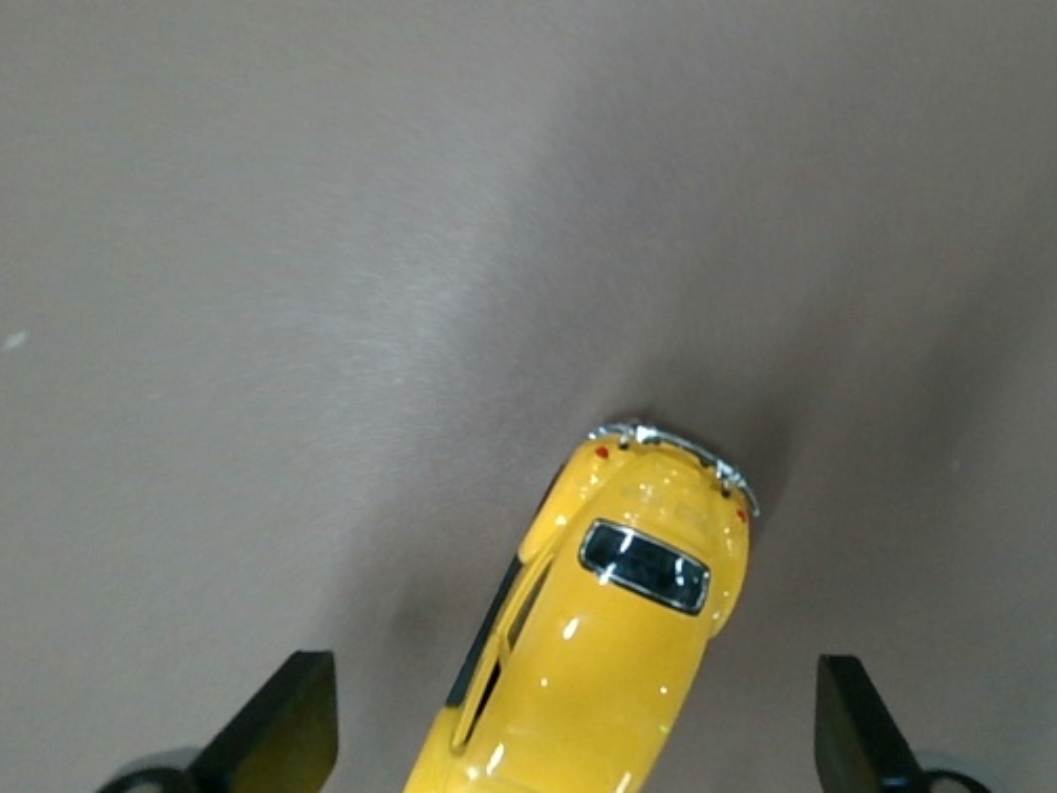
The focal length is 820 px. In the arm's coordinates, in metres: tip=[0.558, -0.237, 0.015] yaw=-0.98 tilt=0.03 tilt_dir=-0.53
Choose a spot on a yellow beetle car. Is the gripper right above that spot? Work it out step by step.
Yellow beetle car: pixel (596, 682)
Where the gripper would land: (580, 673)
Gap right in the picture ≈ 0.004 m
Gap up in the picture ≈ 0.007 m
Picture right, in the arm's axes = (cos(yaw), sin(yaw)) = (cos(-0.98), sin(-0.98)) = (0.557, -0.830)
Picture up, in the arm's axes = (-sin(yaw), cos(yaw)) = (0.830, 0.557)
Move = gap right × picture right + gap up × picture up = 0.004 × (0.557, -0.830) + 0.007 × (0.830, 0.557) = (0.008, 0.001) m
New position = tip + move = (0.558, -0.237) + (0.008, 0.001) = (0.566, -0.236) m
Length of the move = √(0.008² + 0.001²) = 0.008 m
Lined up (within 0.02 m)? 0.008 < 0.02, so yes
